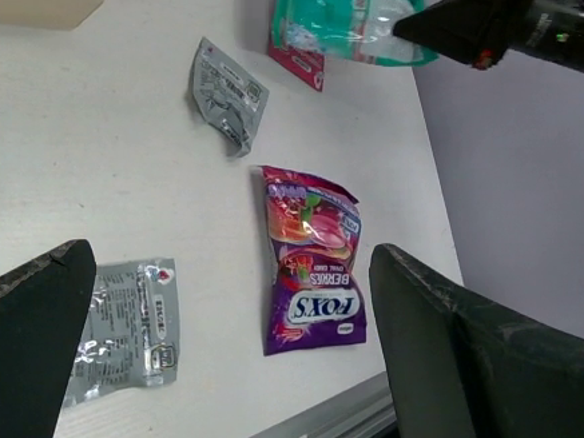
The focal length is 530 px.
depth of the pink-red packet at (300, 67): 59.3 cm.
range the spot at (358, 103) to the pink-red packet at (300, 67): 11.6 cm.
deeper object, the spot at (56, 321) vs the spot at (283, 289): The spot at (283, 289).
